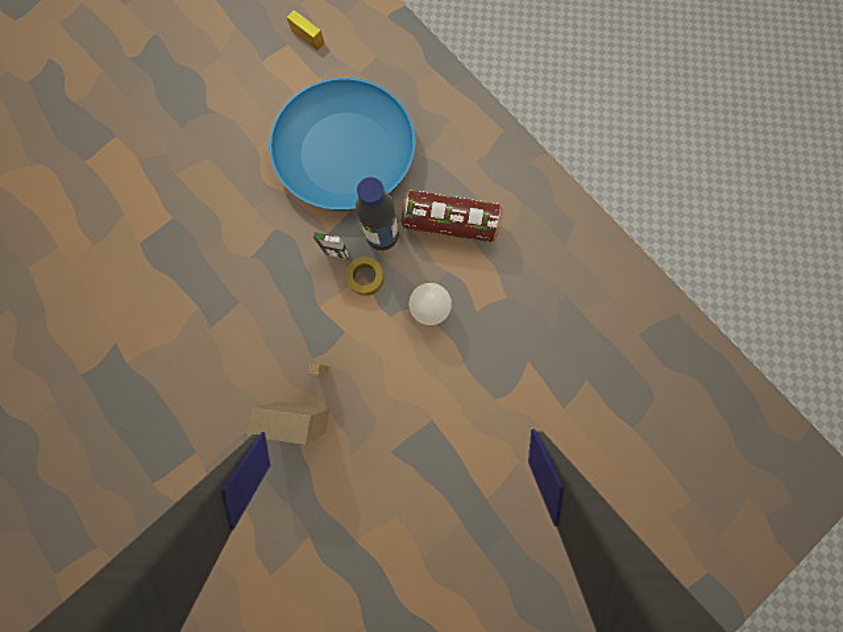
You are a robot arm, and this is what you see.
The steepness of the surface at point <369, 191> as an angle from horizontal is 0 degrees.
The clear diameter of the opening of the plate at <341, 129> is 20.4 cm.
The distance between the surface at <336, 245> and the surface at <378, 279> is 7.2 cm.
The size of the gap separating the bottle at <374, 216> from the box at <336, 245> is 3.1 cm.
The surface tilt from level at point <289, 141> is 29 degrees.
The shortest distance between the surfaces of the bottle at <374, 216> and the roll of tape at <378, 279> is 2.0 cm.
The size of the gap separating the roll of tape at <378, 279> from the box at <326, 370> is 10.8 cm.
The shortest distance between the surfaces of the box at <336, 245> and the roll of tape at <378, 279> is 1.3 cm.
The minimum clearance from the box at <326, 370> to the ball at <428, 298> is 13.2 cm.
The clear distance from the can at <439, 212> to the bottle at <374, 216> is 0.6 cm.
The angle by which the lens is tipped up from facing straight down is 10 degrees.
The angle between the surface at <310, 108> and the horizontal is 31 degrees.
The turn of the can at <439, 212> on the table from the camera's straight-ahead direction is 82 degrees.
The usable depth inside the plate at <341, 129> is 2.6 cm.
